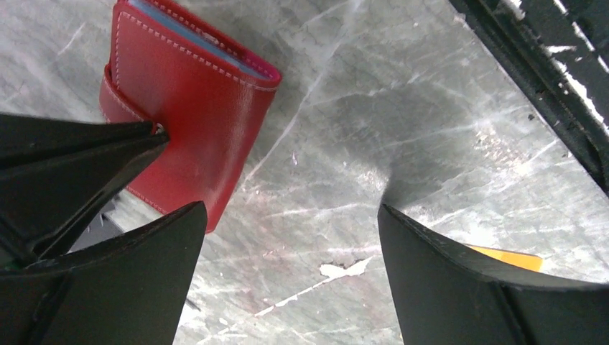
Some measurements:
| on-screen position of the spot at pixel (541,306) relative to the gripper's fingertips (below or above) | Below. |
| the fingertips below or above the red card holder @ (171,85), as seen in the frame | Below. |
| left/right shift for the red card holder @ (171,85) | Left: 0.05 m. |
